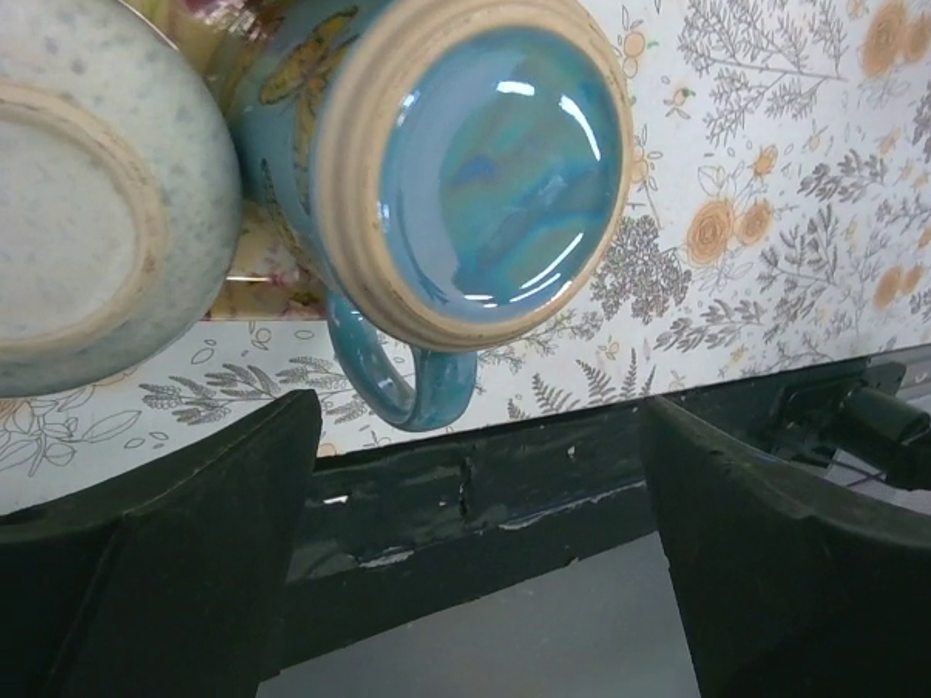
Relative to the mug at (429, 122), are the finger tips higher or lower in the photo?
Lower
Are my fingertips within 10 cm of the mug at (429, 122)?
Yes
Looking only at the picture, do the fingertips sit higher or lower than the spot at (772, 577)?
Higher
